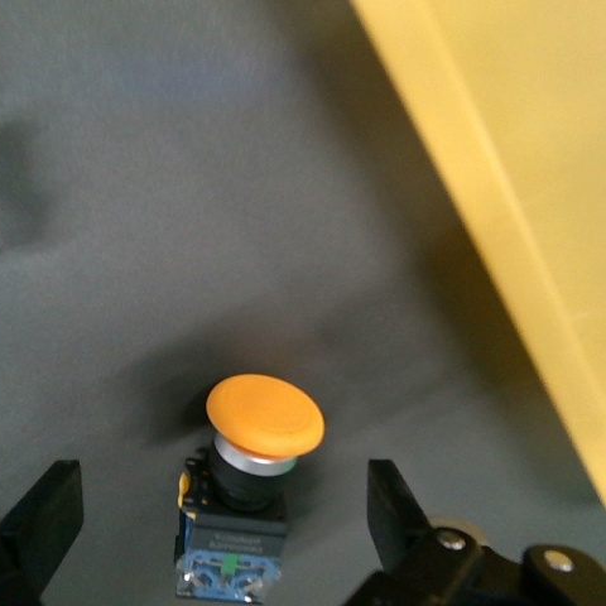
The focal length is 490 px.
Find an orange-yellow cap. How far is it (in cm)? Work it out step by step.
Location: (267, 417)
Edge pixels: (210, 395), (322, 437)
Apparent size = sqrt((322 - 210)**2 + (437 - 395)**2) = 120 px
Real size ~ 3.8 cm
Distance from the camera = focal length * real size / apparent size = 490 * 3.8 / 120 = 15.5 cm
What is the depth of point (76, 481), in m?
0.15
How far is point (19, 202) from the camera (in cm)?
14.8
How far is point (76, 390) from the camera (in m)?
0.17
